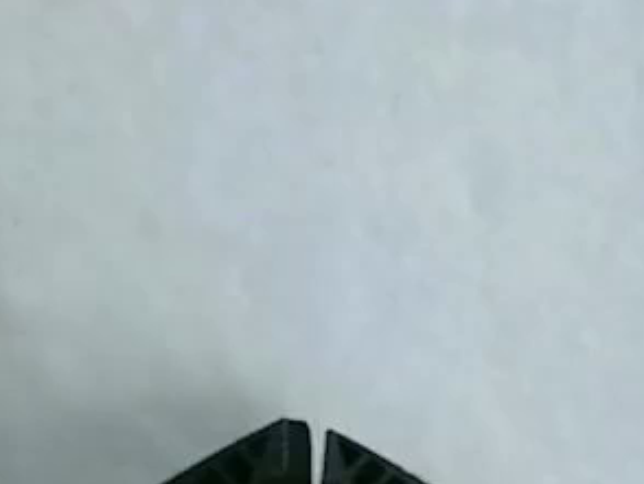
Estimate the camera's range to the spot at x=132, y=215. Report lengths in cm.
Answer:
17.1 cm
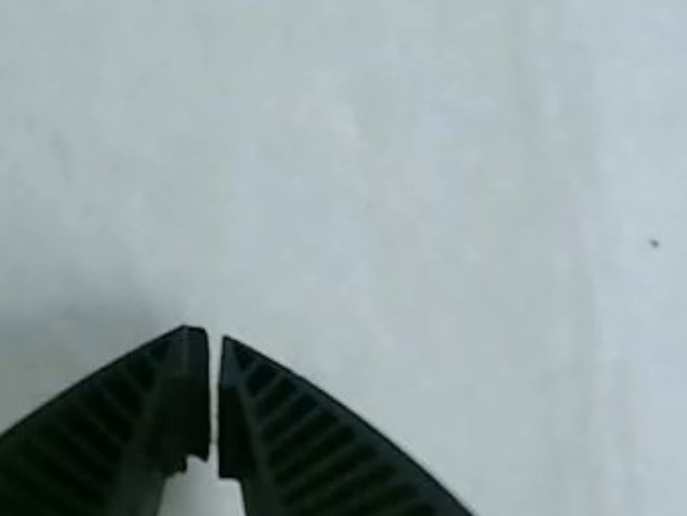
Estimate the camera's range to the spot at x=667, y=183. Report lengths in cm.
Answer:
19.8 cm
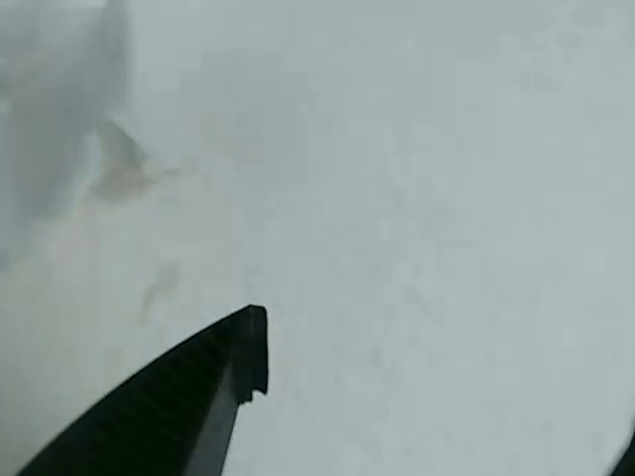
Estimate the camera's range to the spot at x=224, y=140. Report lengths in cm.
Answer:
25.6 cm
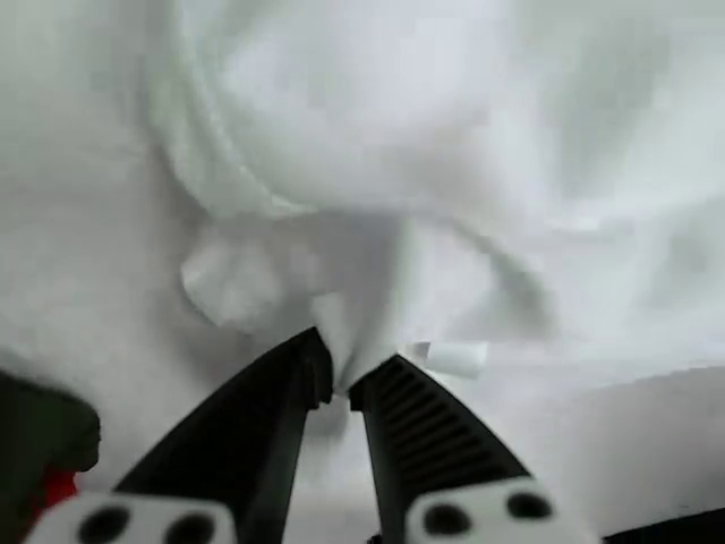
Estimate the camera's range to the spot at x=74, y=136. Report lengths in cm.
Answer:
14.2 cm
